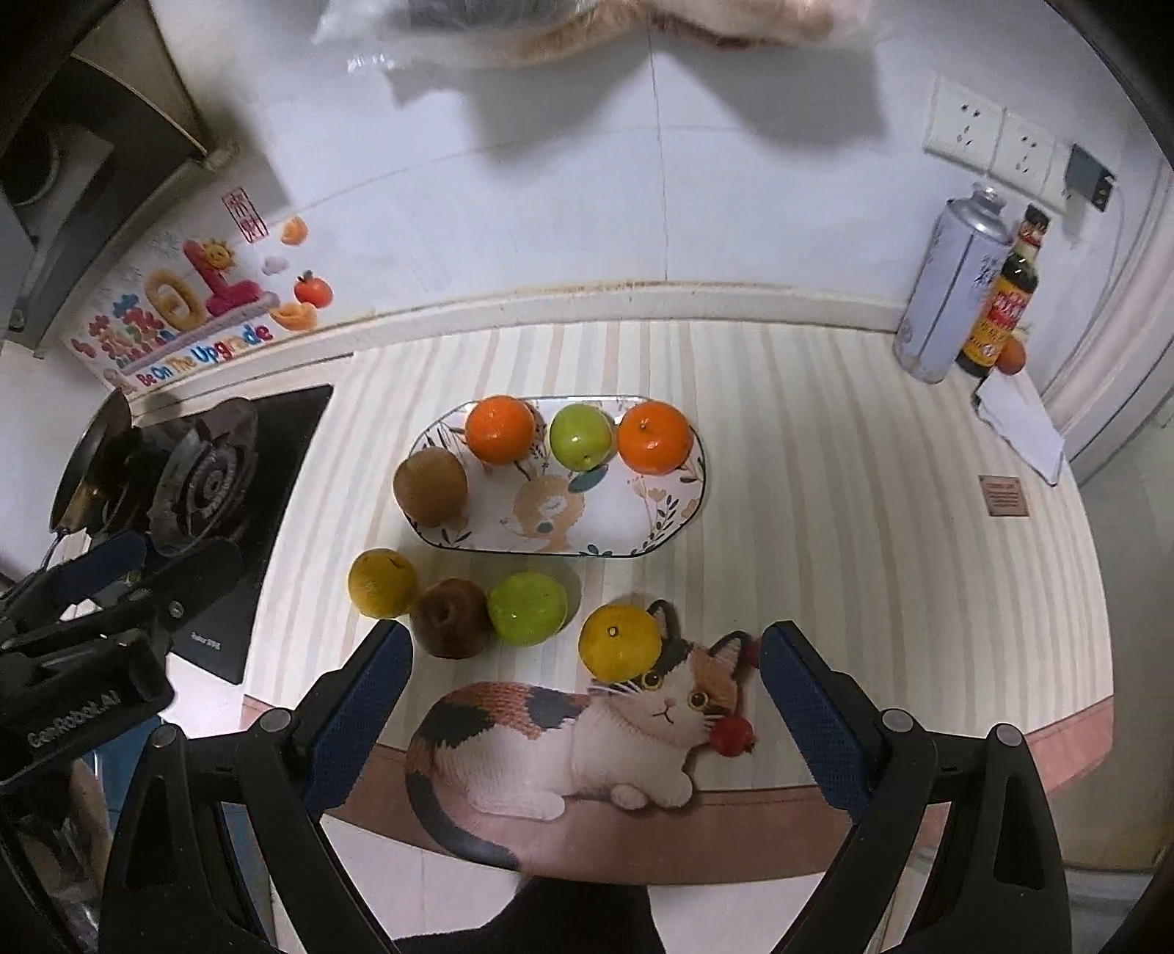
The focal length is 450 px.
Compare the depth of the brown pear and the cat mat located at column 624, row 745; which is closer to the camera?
The cat mat
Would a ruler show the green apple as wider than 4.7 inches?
No
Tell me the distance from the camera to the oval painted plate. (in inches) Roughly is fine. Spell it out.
Fourteen inches
